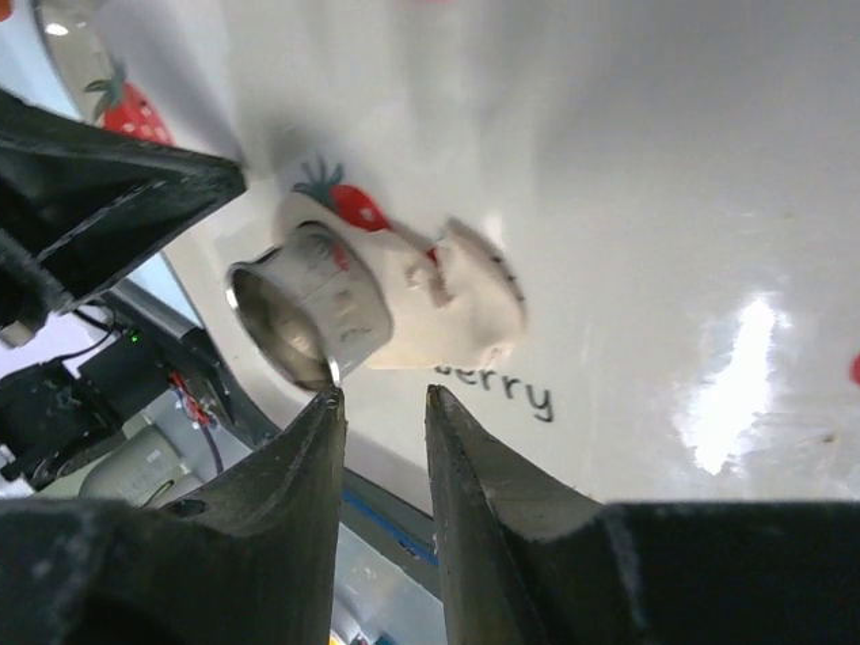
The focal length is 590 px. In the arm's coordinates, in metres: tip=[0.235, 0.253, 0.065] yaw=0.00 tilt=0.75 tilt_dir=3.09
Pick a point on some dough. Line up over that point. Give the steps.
Dough: at (445, 306)
Going straight down, the gripper lands at: (493, 300)
Error right in the image ~ -0.015 m
Error up in the image ~ -0.013 m
Image right, in the arm's axes = (cos(yaw), sin(yaw)) = (cos(0.00), sin(0.00)) = (1.000, 0.000)
Image up, in the arm's axes = (-sin(yaw), cos(yaw)) = (0.000, 1.000)
Move = error right * image right + error up * image up = -0.015 * (1.000, 0.000) + (-0.013) * (0.000, 1.000) = (-0.015, -0.013) m
Goal = tip + move = (0.235, 0.253) + (-0.015, -0.013) = (0.220, 0.240) m
Length of the move = sqrt((-0.015)**2 + (-0.013)**2) = 0.01985 m
Already lined up (within 0.02 m)? 0.01985 < 0.02, so yes
